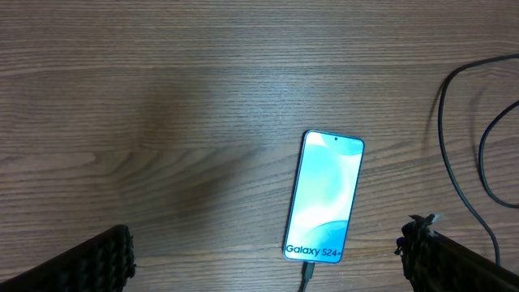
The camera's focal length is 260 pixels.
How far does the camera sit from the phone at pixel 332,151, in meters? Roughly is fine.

Its depth is about 0.31 m.

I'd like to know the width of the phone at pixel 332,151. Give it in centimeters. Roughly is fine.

It's about 7 cm across.

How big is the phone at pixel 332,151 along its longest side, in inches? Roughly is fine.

It measures roughly 6 in.

